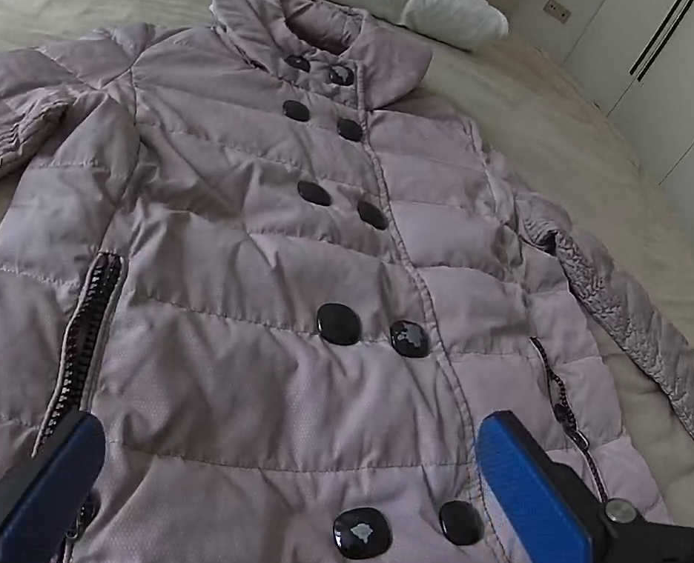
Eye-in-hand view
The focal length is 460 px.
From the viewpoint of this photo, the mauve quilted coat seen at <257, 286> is 9.7 inches away.
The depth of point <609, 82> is 75.3 inches.
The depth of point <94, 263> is 8.1 inches.
